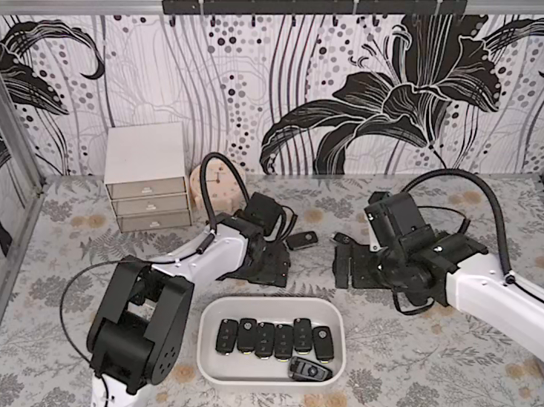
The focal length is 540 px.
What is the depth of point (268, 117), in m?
1.157
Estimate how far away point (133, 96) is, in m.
1.105
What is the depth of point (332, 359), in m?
0.943
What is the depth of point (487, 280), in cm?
58.6
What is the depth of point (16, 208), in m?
1.209
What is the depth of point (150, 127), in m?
1.156
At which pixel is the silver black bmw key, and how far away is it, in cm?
(300, 367), 92.6 cm
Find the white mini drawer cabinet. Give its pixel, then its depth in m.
(144, 164), 1.053 m
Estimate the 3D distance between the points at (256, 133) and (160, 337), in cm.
68.0
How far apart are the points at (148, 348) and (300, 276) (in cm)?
50.9
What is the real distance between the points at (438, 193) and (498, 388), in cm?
45.2
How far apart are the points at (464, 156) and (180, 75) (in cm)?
65.8
